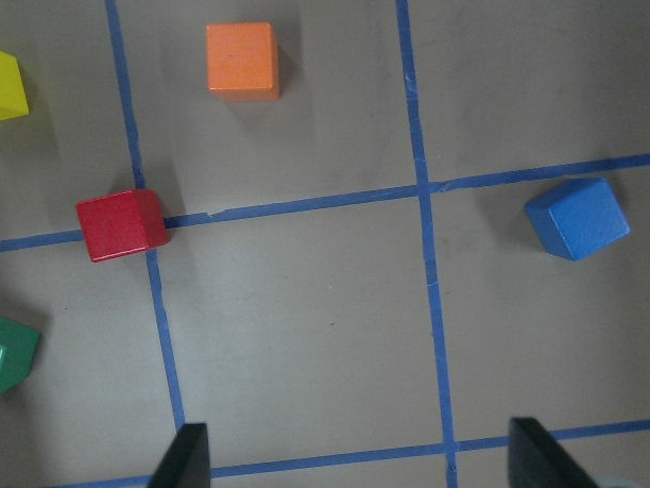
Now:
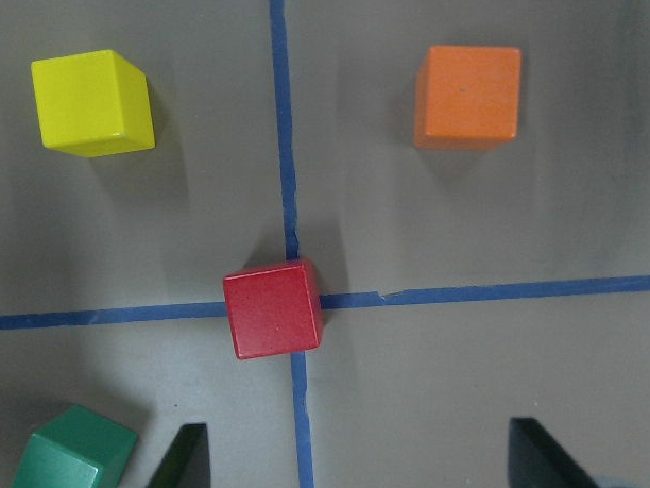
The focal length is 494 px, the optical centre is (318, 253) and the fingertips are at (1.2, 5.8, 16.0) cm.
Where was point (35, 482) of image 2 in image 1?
out of view
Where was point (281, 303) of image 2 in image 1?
[119, 219]
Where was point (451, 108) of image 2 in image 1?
[224, 69]
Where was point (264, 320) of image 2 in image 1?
[108, 232]
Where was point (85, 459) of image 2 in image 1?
out of view
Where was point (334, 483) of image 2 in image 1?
[188, 356]
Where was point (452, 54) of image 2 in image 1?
[222, 30]
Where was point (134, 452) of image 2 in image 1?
[39, 346]
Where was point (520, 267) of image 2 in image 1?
[309, 186]
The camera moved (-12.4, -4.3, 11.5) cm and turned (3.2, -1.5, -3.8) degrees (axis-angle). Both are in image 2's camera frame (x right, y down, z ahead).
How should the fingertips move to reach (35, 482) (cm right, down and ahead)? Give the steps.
In image 1: out of view, so can't triangulate
Estimated depth ≈ 29.2 cm
Right of the camera = (x − centre x) × depth / focal length = (35 − 318) × 29.2 / 494 = -16.7 cm
Down from the camera = (y − centre y) × depth / focal length = (482 − 253) × 29.2 / 494 = 13.5 cm
From the fingertips = (right, down, depth) − fingertips = (-16.7, 13.5, 29.2) − (1.2, 5.8, 16.0) = (-17.9, 7.7, 13.2) cm
If I closed now, would that point be between the fingertips? no
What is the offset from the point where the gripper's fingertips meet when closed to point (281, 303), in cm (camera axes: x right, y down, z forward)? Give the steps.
In image 1: (119, 219)
Lens distortion: small
Without the rotation = (119, 219) rotated by (-3.2, 1.5, 3.8) degrees = (136, 234)
Parallax in x = 136 − 281 = -145 px
Pixels from centre = 136 − 318 = -182 px
Depth = (focal length × move right − pixels from centre × move ahead) / parallax = (494 × (-12.4) − (-182) × 11.5) / (-145) = (-6125.6 − (-2093)) / (-145) = -4032.6 / (-145) = 27.8 cm
Right of the camera = (x − centre x) × depth / focal length = (281 − 318) × 27.8 / 494 = -2.1 cm
Down from the camera = (y − centre y) × depth / focal length = (303 − 253) × 27.8 / 494 = 2.8 cm
From the fingertips = (right, down, depth) − fingertips = (-2.1, 2.8, 27.8) − (1.2, 5.8, 16.0) = (-3.3, -3.0, 11.8) cm
If I closed now, would that point be between the fingertips? no
